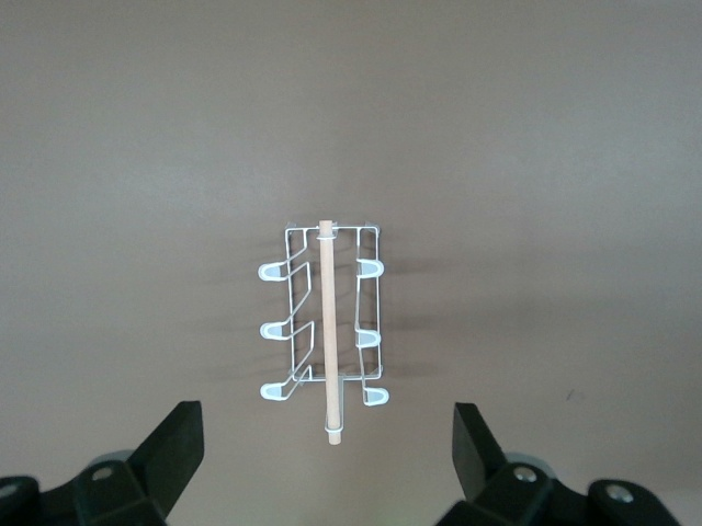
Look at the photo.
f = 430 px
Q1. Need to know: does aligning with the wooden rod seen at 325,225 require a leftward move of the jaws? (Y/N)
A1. Y.

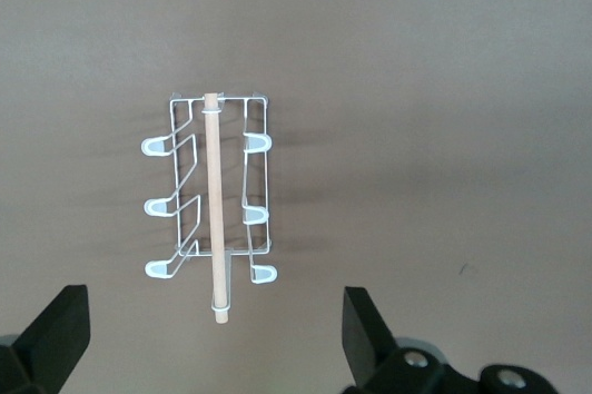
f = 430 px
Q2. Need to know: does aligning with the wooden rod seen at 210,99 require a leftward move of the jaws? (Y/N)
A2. Y.

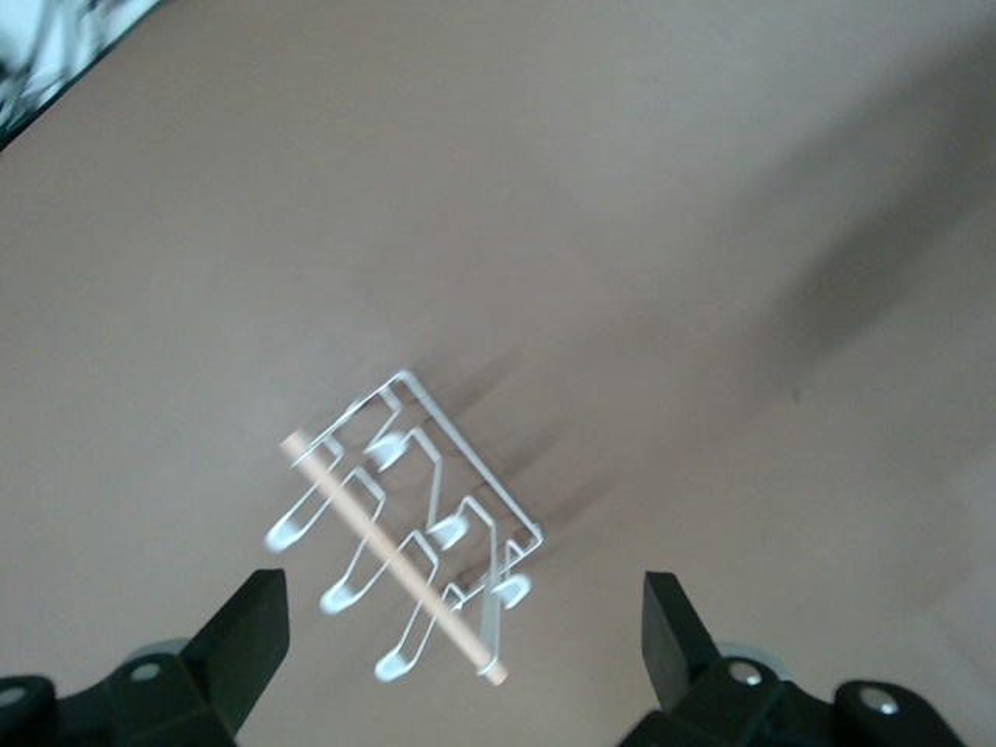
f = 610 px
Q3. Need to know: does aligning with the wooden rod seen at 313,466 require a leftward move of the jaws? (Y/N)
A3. Y.

